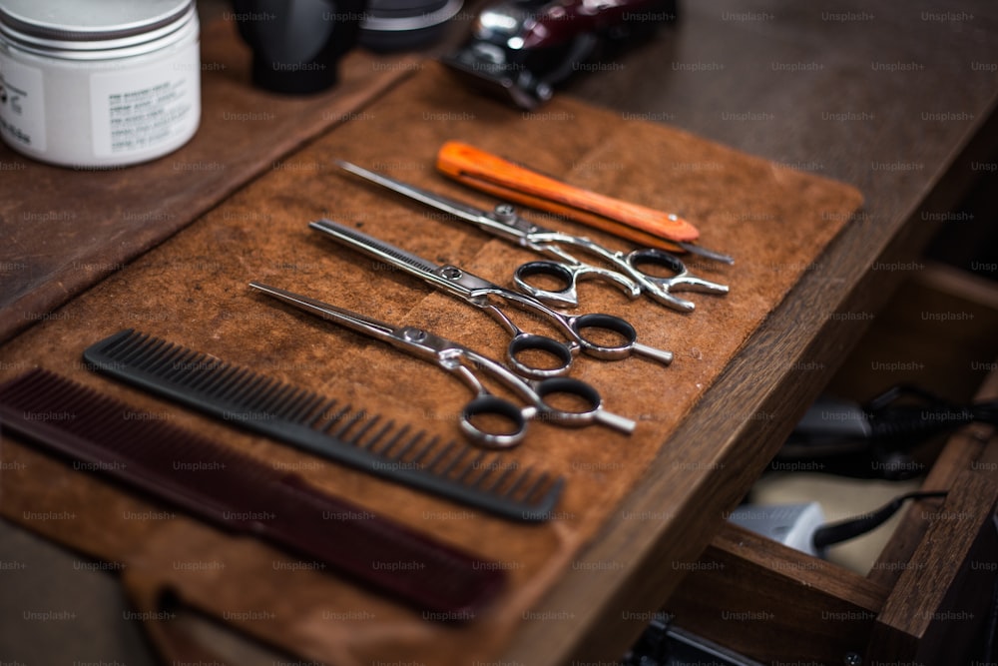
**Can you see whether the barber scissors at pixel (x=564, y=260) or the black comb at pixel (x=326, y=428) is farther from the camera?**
barber scissors

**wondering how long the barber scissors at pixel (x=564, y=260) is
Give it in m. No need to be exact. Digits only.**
0.16

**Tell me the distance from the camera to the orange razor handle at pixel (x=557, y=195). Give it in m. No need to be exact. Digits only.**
0.68

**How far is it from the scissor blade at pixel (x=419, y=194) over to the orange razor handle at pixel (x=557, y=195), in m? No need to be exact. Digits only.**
0.06

